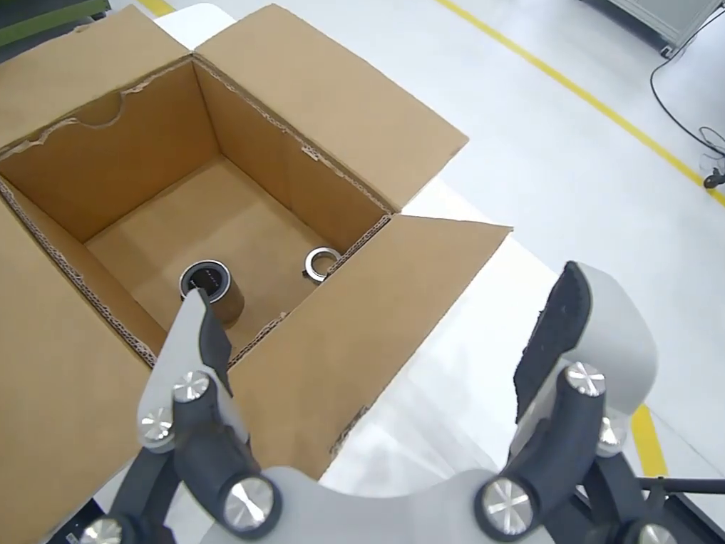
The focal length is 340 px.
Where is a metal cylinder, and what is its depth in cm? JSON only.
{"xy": [212, 277], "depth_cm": 37.1}
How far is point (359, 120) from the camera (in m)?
0.35
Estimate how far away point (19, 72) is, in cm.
32.4
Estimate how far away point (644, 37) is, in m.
2.54
